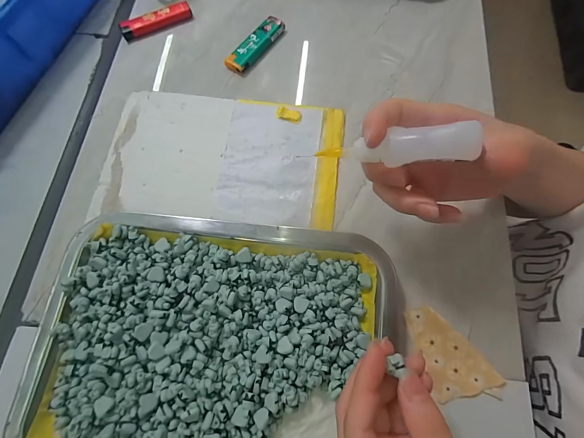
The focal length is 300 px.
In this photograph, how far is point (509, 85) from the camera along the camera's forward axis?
1941 millimetres

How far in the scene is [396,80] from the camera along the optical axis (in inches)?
12.69

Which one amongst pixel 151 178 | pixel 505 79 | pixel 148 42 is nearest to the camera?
pixel 151 178

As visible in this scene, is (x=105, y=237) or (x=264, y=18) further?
(x=264, y=18)

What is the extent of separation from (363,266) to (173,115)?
0.766 ft

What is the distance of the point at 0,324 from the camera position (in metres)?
0.246

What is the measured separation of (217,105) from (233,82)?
3.2 cm

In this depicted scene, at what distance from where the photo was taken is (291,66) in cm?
33.5

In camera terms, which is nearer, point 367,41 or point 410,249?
point 410,249

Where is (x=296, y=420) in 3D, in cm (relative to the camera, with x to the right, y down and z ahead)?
(0.3, 14.6, 22.0)

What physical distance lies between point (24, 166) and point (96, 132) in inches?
2.82

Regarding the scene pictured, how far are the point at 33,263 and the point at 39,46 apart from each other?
0.219m

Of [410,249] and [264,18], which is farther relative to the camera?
[264,18]

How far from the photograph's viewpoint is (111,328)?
8.62 inches

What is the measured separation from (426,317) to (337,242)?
0.303 feet

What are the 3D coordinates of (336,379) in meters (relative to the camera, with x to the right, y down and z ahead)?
(0.032, 0.114, 0.216)

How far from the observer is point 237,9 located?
1.159 ft

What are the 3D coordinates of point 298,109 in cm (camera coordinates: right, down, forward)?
(0.7, -10.8, 30.1)

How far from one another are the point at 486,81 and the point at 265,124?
0.758 ft

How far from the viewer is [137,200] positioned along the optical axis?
0.274 metres

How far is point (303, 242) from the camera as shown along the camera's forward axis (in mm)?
249

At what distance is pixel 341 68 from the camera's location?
1.074ft

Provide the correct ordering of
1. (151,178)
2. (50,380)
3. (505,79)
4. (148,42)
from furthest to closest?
(505,79) → (148,42) → (151,178) → (50,380)
